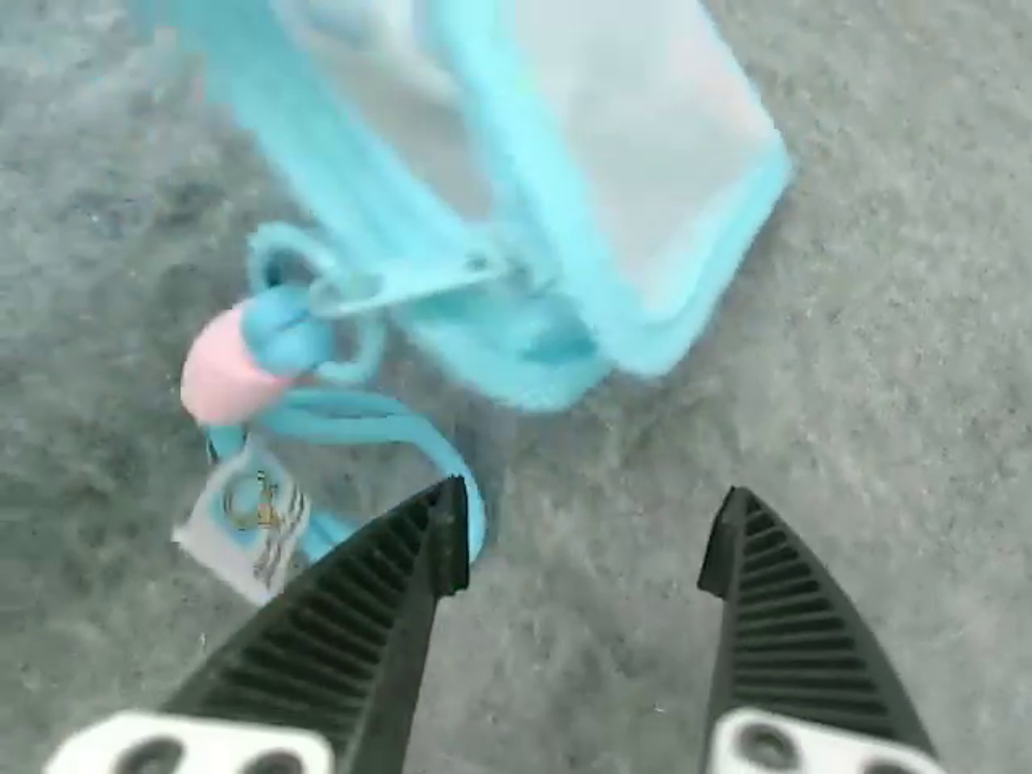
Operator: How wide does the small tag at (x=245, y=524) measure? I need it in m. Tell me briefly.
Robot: A gripper closing on the small tag at (x=245, y=524) needs an opening of about 0.028 meters.
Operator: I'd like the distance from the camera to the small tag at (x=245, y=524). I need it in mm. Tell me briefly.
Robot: The camera is separated from the small tag at (x=245, y=524) by 184 millimeters.
